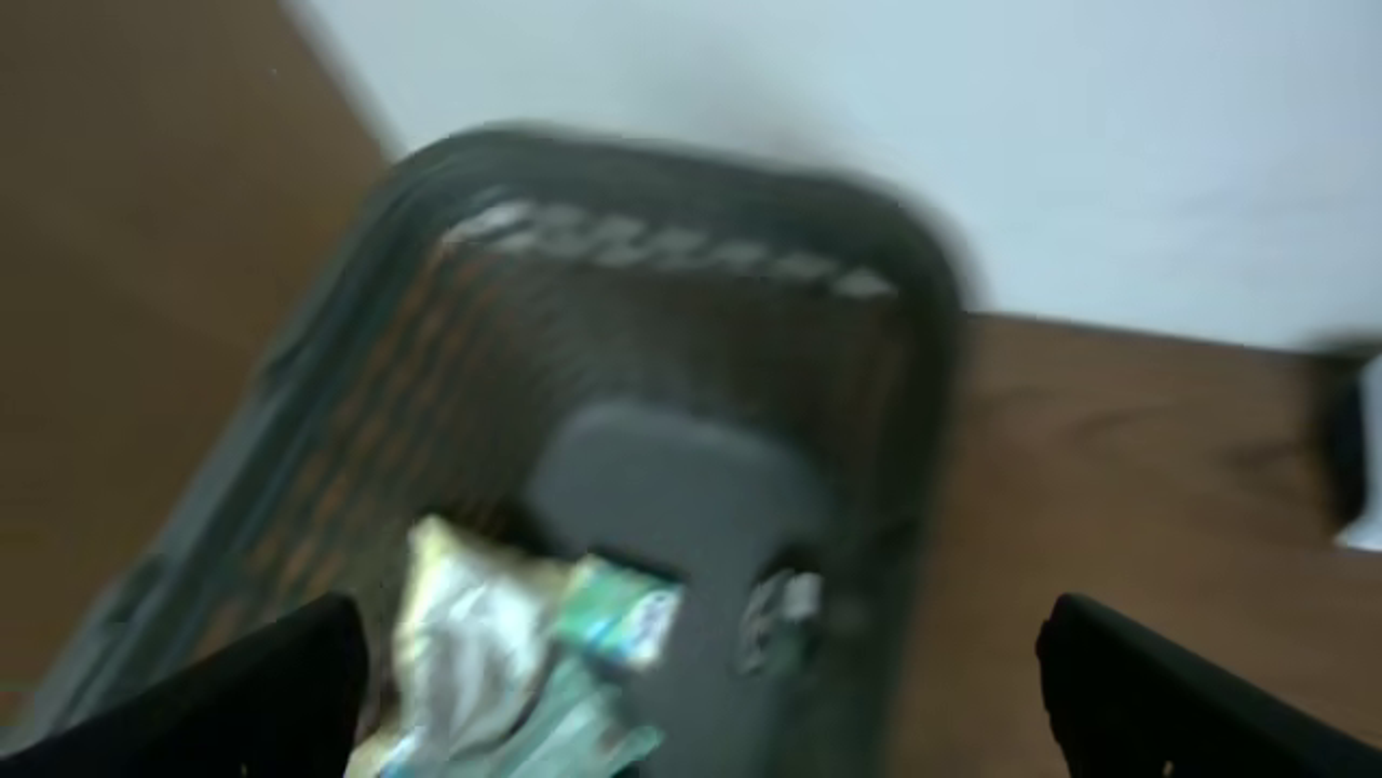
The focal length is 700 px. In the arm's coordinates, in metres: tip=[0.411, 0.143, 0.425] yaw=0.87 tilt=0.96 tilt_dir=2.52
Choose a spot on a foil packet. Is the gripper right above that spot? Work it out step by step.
Foil packet: pixel (467, 627)
Spot straight below the gripper: (758, 746)
Error right in the image ≈ -0.162 m
Error up in the image ≈ 0.057 m
Image right, in the arm's axes = (cos(yaw), sin(yaw)) = (cos(0.87), sin(0.87)) = (0.645, 0.764)
Image up, in the arm's axes = (-sin(yaw), cos(yaw)) = (-0.764, 0.645)
Move = error right * image right + error up * image up = -0.162 * (0.645, 0.764) + 0.057 * (-0.764, 0.645) = (-0.148, -0.087) m
Target = tip + move = (0.411, 0.143) + (-0.148, -0.087) = (0.263, 0.056) m
Distance to move = sqrt((-0.148)^2 + (-0.087)^2) = 0.172 m
Lined up (within 0.02 m)? 0.172 >= 0.02, so no
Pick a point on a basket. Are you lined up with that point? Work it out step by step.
Basket: pixel (908, 238)
Spot straight below the gripper: (758, 746)
Error right in the image ≈ 0.079 m
Error up in the image ≈ 0.196 m
Image right, in the arm's axes = (cos(yaw), sin(yaw)) = (cos(0.87), sin(0.87)) = (0.645, 0.764)
Image up, in the arm's axes = (-sin(yaw), cos(yaw)) = (-0.764, 0.645)
Move = error right * image right + error up * image up = 0.079 * (0.645, 0.764) + 0.196 * (-0.764, 0.645) = (-0.099, 0.187) m
Target = tip + move = (0.411, 0.143) + (-0.099, 0.187) = (0.312, 0.330) m
Distance to move = sqrt((-0.099)^2 + 0.187^2) = 0.212 m
Lined up (within 0.02 m)? 0.212 >= 0.02, so no
